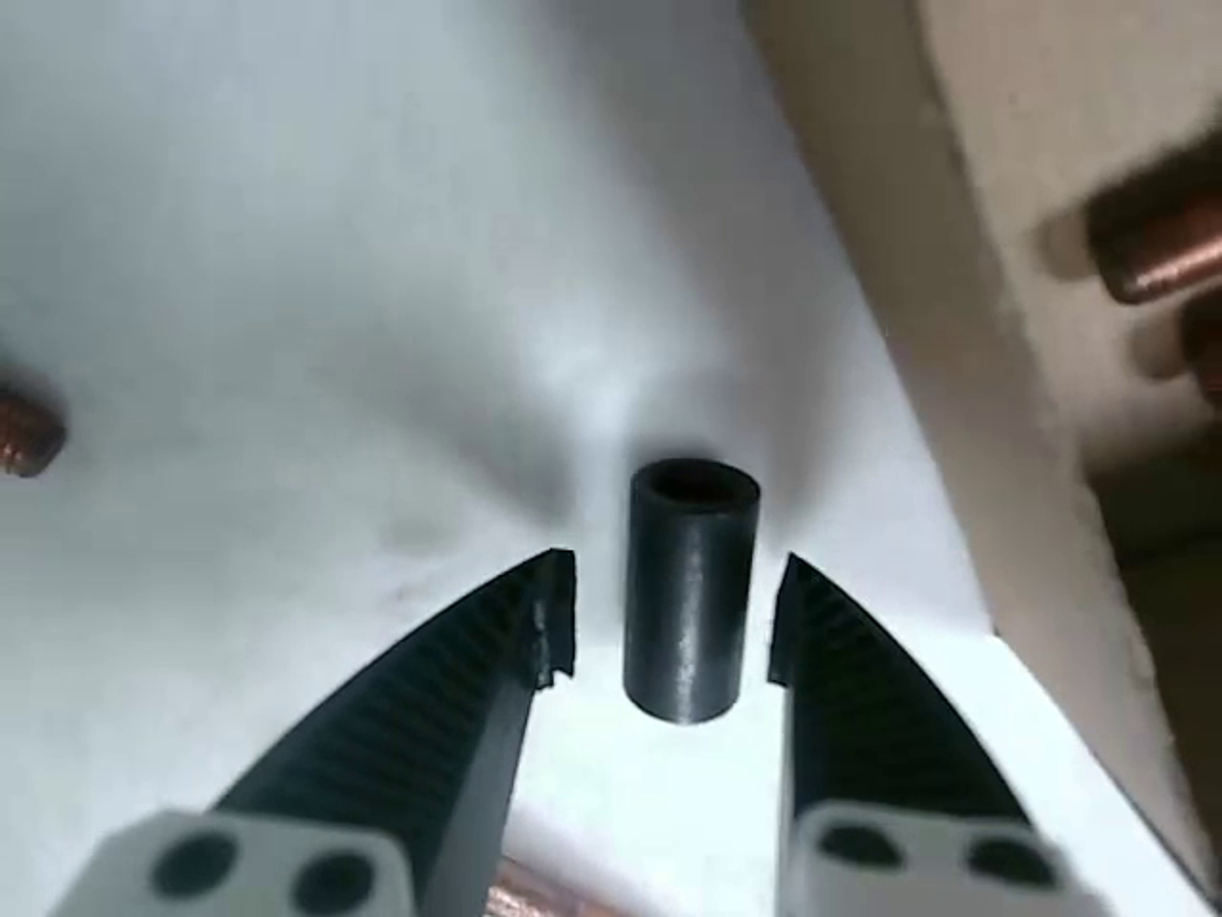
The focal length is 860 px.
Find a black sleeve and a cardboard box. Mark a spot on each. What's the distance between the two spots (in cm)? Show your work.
Black sleeve: pixel (692, 575), depth ≈ 10.9 cm
Cardboard box: pixel (917, 325), depth ≈ 9.4 cm
Gap in the image plane ≈ 3.8 cm
Depth gap = 10.9 − 9.4 = 1.5 cm
Straight-line distance = √(gap in the image plane² + depth gap²) = √(3.8² + 1.5²) = 4.1 cm
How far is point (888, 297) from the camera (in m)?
0.101
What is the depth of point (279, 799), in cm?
8.3
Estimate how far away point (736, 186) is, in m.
0.107
